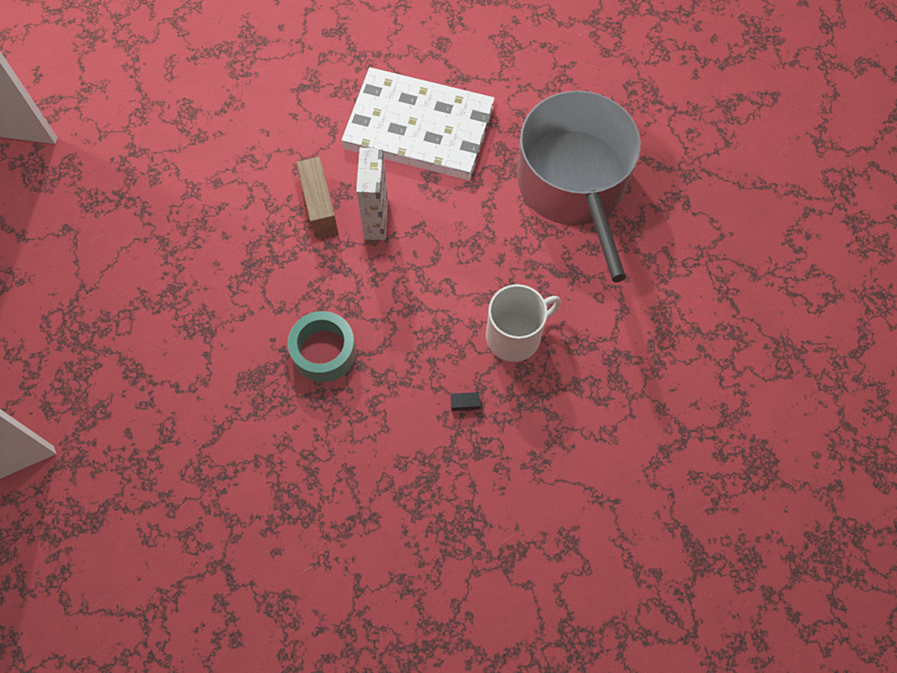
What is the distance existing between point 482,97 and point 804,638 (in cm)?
104.1

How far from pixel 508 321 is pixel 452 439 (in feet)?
0.725

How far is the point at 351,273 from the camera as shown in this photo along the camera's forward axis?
1621 millimetres

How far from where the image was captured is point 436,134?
1.692 metres

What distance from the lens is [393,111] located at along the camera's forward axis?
1709 millimetres

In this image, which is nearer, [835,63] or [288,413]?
[288,413]

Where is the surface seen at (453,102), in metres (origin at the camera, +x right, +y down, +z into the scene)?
(0.009, -0.420, 1.716)

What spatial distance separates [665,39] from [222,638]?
1.314 metres

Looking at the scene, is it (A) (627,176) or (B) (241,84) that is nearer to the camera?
(A) (627,176)

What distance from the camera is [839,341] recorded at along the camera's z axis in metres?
1.581

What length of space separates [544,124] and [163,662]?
107.2cm

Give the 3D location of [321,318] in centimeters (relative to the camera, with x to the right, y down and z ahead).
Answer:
(-20.4, -3.0, 153.8)

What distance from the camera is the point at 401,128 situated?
1.696 metres

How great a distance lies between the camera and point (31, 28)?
180.5 centimetres

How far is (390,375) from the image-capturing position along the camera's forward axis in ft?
5.098

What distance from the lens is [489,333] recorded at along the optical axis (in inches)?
60.20

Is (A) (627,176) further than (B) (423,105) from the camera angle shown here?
No

